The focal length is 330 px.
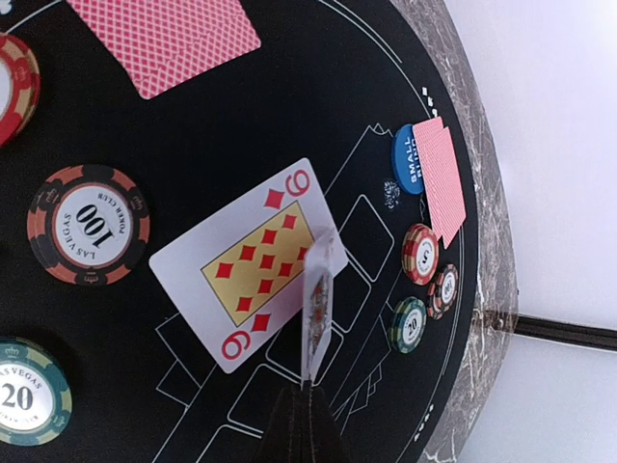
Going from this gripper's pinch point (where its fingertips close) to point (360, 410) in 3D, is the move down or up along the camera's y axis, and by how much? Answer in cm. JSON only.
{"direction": "down", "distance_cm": 6.9}

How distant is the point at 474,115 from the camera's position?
1.024 ft

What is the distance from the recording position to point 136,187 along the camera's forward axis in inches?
3.98

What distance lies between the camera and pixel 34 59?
70 mm

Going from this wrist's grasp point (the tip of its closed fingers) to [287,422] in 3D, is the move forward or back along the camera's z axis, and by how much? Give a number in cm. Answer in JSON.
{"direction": "back", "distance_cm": 2.3}

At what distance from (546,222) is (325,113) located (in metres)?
0.45

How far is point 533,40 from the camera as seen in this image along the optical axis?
268mm

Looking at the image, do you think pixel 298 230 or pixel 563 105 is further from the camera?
pixel 563 105

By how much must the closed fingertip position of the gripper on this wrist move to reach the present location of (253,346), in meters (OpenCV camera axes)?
(-0.021, 0.000, 0.049)

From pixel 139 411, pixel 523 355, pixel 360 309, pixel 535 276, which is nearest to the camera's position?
pixel 139 411

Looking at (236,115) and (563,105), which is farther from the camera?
(563,105)

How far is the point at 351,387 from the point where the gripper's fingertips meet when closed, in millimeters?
112

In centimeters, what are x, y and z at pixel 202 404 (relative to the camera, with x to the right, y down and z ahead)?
(-4.2, 7.5, 12.6)

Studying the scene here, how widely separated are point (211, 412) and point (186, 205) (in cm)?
9.1

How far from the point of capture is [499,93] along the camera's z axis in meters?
0.34

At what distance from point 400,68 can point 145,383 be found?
242 millimetres

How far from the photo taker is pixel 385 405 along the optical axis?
21.9 cm

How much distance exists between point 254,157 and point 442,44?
248mm

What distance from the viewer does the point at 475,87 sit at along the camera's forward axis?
31.8cm

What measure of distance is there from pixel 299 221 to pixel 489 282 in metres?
0.32

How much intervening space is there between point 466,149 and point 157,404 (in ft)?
1.04

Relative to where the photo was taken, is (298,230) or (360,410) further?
(360,410)

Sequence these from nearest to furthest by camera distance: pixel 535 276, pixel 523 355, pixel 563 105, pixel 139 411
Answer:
pixel 139 411 < pixel 563 105 < pixel 535 276 < pixel 523 355

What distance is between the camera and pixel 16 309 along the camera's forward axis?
0.08 meters

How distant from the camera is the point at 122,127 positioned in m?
0.10

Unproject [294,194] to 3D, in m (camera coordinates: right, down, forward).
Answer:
(-0.002, -0.018, 0.153)

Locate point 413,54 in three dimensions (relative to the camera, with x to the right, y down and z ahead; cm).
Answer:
(8.8, -13.8, 22.1)
